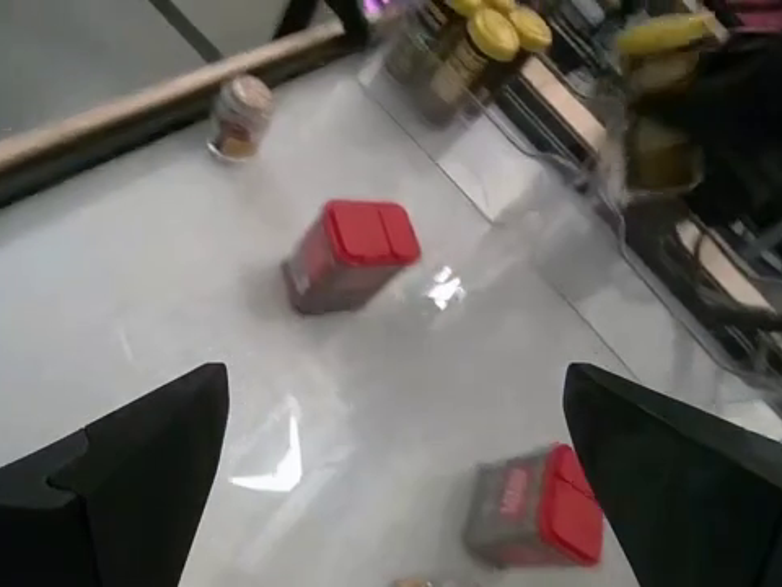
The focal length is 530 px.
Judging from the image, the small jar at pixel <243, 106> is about 6.5 cm long.
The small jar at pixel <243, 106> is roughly 4.0 cm across.
